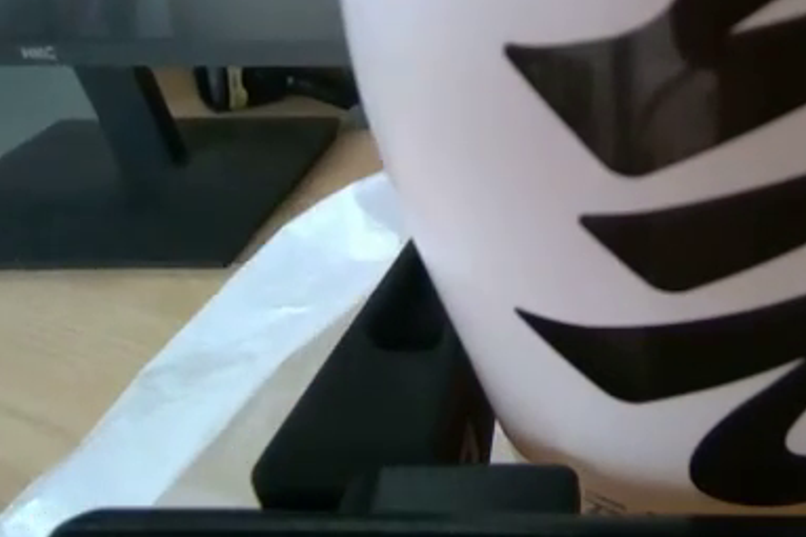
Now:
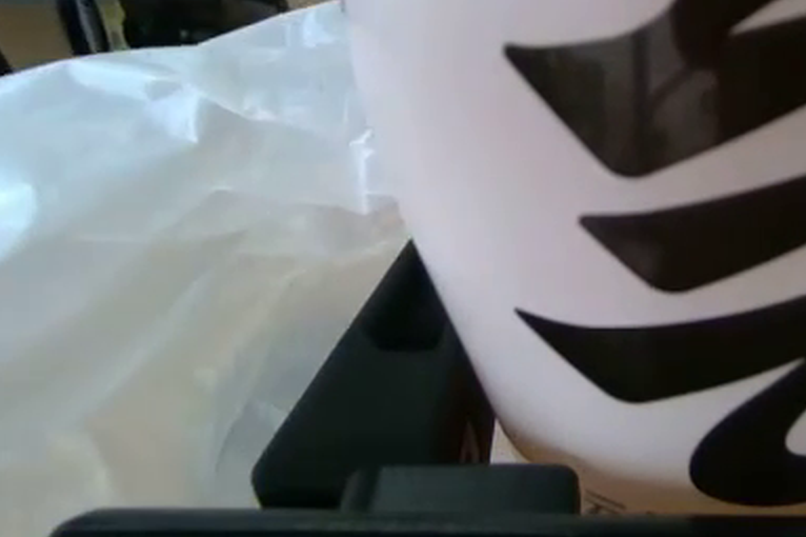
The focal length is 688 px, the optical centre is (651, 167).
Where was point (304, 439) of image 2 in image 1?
on the gripper
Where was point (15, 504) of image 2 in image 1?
hidden
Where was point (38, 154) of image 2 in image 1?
[401, 238]
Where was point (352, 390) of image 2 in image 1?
on the gripper
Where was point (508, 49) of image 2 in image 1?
on the gripper
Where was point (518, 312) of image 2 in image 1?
on the gripper
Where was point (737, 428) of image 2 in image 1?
on the gripper
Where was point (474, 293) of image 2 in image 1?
on the gripper
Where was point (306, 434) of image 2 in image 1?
on the gripper
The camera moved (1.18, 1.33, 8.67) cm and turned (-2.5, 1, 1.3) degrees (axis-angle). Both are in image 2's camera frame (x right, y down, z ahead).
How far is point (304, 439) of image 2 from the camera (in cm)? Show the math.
Same point in image 1: it moves with the camera, so can't triangulate
Depth ≈ 6.9 cm
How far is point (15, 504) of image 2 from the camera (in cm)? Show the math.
Same point in image 1: hidden, so can't triangulate
Depth ≈ 12.5 cm
